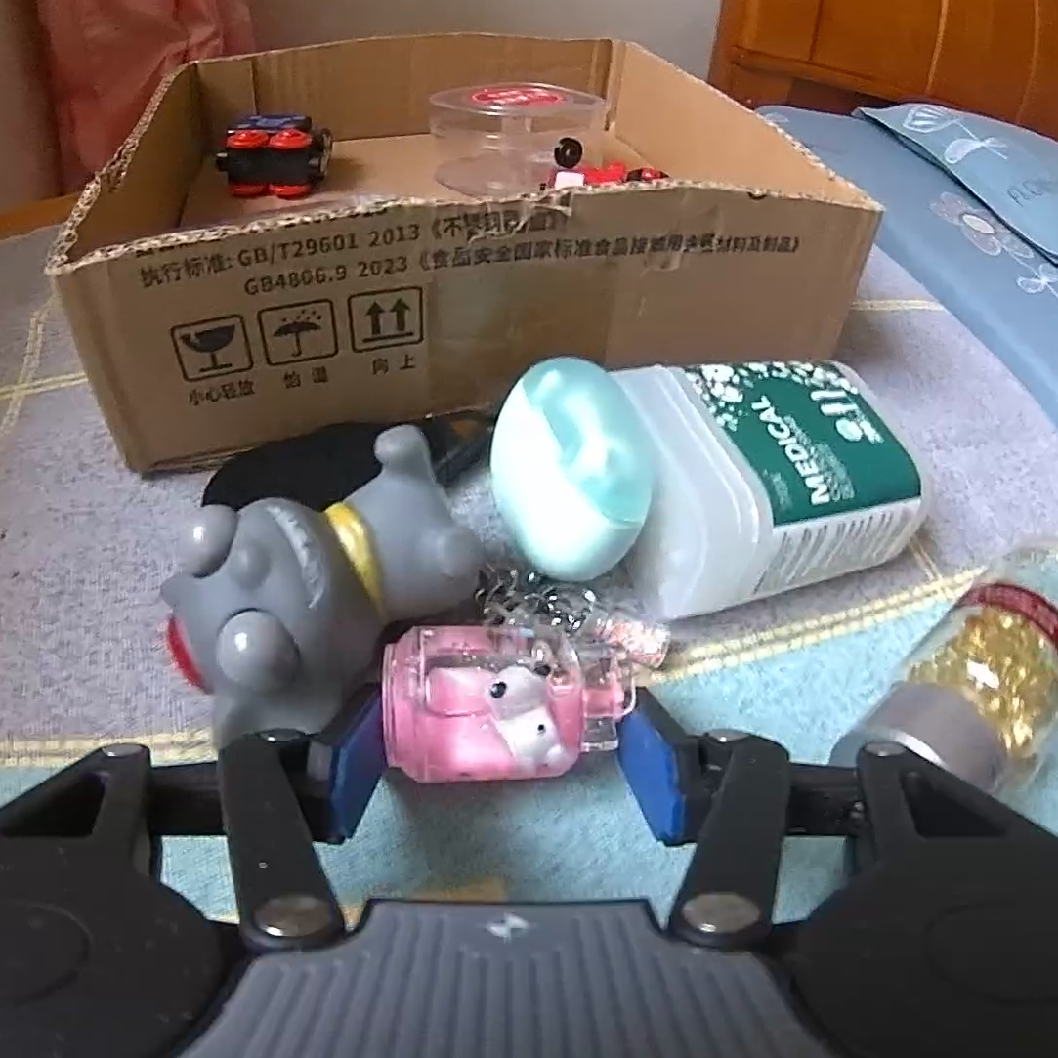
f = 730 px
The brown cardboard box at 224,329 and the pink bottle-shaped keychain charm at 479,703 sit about 12.0 centimetres from each other.
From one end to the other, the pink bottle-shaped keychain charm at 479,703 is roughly 4.6 centimetres.
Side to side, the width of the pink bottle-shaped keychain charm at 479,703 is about 2.9 centimetres.
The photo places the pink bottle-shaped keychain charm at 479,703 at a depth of 12.8 centimetres.
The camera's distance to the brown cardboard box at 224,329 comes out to 17.8 centimetres.
